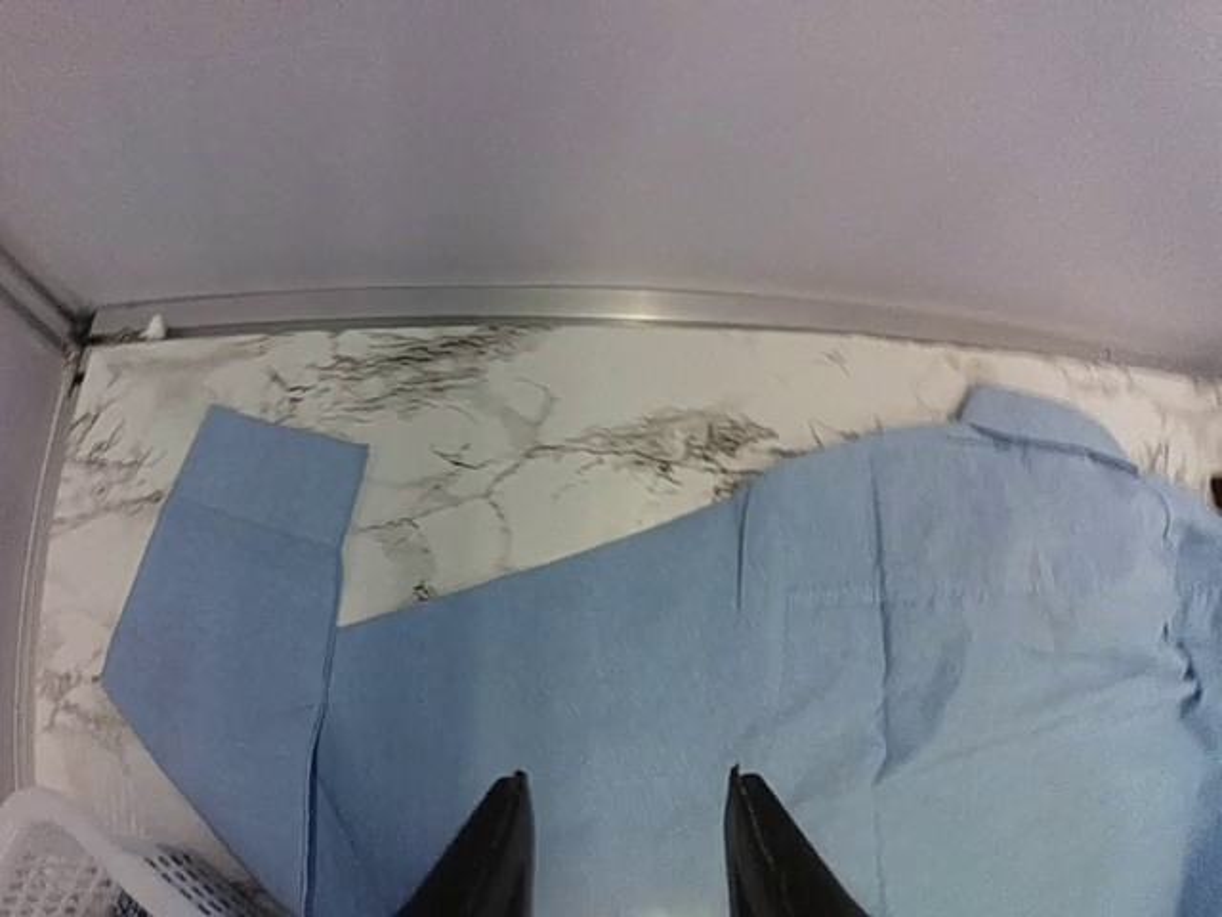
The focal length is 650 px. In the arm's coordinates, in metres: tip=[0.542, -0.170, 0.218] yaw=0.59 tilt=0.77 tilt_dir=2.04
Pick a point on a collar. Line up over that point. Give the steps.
Collar: pixel (1012, 415)
Where the gripper would land: (579, 728)
Error right in the picture ≈ 0.283 m
Error up in the picture ≈ 0.174 m
Picture right, in the arm's axes = (cos(yaw), sin(yaw)) = (cos(0.59), sin(0.59)) = (0.831, 0.556)
Picture up, in the arm's axes = (-sin(yaw), cos(yaw)) = (-0.556, 0.831)
Move = error right × picture right + error up × picture up = 0.283 × (0.831, 0.556) + 0.174 × (-0.556, 0.831) = (0.138, 0.302) m
Goal = tip + move = (0.542, -0.170) + (0.138, 0.302) = (0.680, 0.132) m
Distance to move = √(0.138² + 0.302²) = 0.332 m
Lined up before moving (within 0.02 m)? 0.332 ≥ 0.02, so no
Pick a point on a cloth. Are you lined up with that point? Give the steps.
Cloth: pixel (944, 629)
Where the gripper would land: (579, 728)
Error right in the picture ≈ 0.201 m
Error up in the picture ≈ 0.040 m
Picture right, in the arm's axes = (cos(yaw), sin(yaw)) = (cos(0.59), sin(0.59)) = (0.831, 0.556)
Picture up, in the arm's axes = (-sin(yaw), cos(yaw)) = (-0.556, 0.831)
Move = error right × picture right + error up × picture up = 0.201 × (0.831, 0.556) + 0.040 × (-0.556, 0.831) = (0.145, 0.145) m
Goal = tip + move = (0.542, -0.170) + (0.145, 0.145) = (0.687, -0.025) m
Distance to move = √(0.145² + 0.145²) = 0.205 m
Lined up (within 0.02 m)? 0.205 ≥ 0.02, so no
